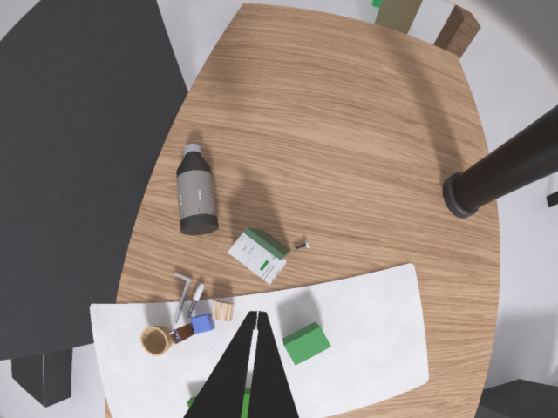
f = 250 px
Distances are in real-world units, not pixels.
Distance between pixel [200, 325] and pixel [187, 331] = 0.02m
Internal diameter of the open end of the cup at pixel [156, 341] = 0.04m
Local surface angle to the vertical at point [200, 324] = 90°
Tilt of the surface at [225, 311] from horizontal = 1°
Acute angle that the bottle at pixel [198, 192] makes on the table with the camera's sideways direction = 78°
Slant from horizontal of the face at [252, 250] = 0°
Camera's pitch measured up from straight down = 18°
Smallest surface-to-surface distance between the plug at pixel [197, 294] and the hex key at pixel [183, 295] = 0.01m
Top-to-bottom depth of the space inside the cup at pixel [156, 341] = 0.03m
